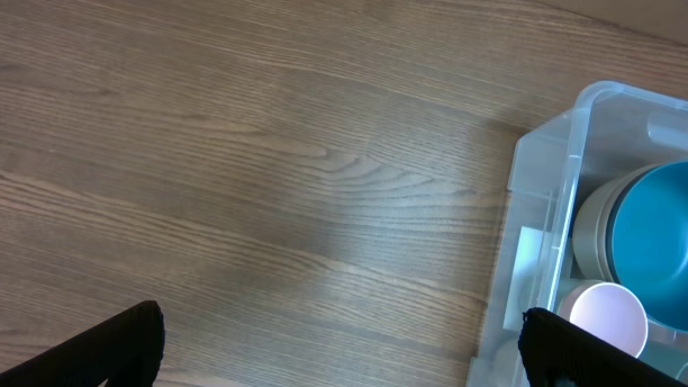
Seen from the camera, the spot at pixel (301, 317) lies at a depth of 16.7 inches.
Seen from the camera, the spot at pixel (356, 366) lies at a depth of 16.7 inches.
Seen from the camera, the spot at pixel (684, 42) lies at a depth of 18.4 inches.
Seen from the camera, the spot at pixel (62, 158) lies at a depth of 16.4 inches.
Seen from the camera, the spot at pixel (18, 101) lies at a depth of 16.5 inches.
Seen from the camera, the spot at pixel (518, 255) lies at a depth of 17.3 inches.
